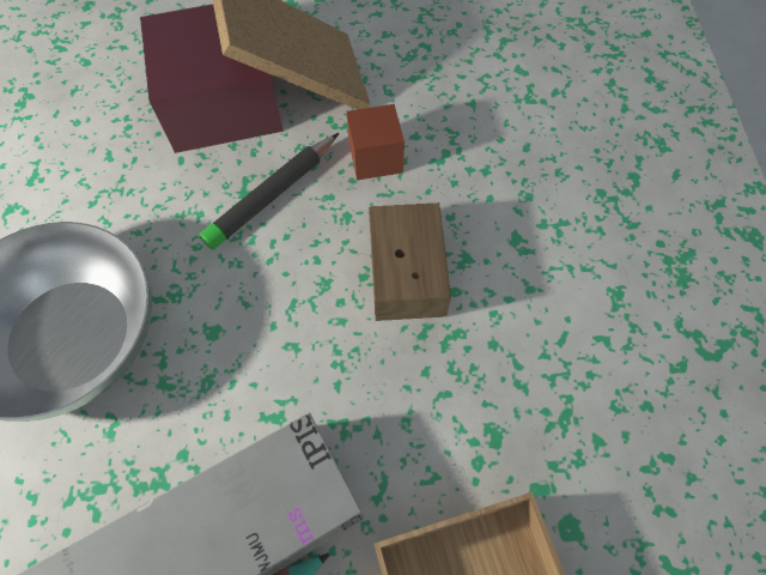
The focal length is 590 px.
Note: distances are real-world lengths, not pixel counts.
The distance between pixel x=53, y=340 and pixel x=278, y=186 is 17.0 cm.
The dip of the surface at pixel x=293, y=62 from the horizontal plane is 40 deg.
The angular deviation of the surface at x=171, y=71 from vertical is 90 deg.
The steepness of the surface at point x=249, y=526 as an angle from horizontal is 0 deg.
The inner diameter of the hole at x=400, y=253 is 0.7 cm.
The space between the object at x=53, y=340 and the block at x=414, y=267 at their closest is 12.9 cm.
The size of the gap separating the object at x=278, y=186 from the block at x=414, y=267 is 6.3 cm.
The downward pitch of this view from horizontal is 64 deg.
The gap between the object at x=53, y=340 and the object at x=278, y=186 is 4.3 cm.
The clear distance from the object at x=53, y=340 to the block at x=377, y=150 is 15.1 cm.
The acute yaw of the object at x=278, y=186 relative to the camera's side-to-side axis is 47 deg.
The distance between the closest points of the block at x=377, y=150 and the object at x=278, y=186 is 0.7 cm.
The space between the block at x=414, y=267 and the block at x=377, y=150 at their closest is 4.3 cm.
